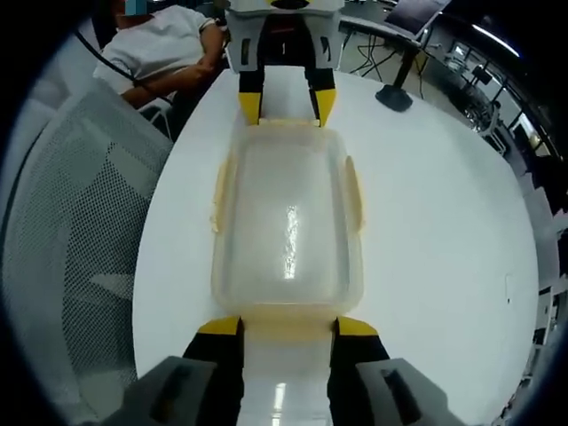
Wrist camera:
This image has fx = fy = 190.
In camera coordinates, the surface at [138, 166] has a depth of 17 centimeters.
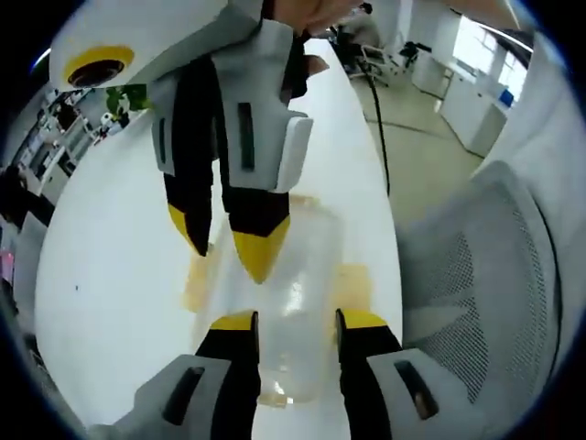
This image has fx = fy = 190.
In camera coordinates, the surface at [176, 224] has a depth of 12 centimeters.
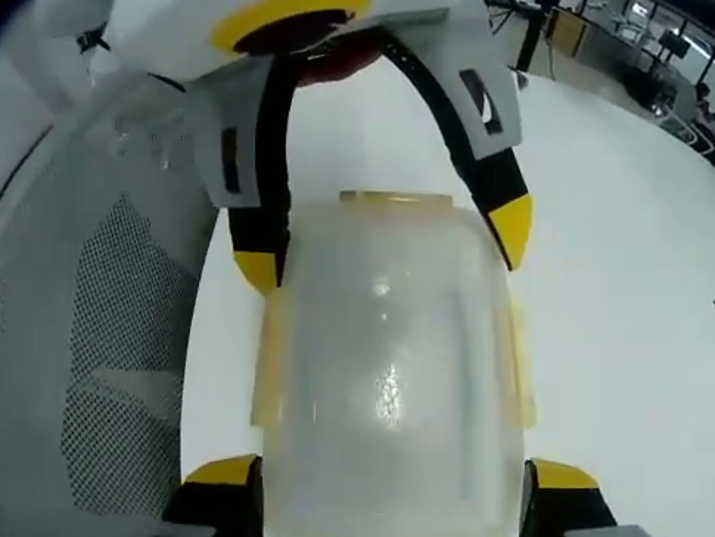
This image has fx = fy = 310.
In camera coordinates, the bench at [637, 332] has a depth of 19 centimeters.
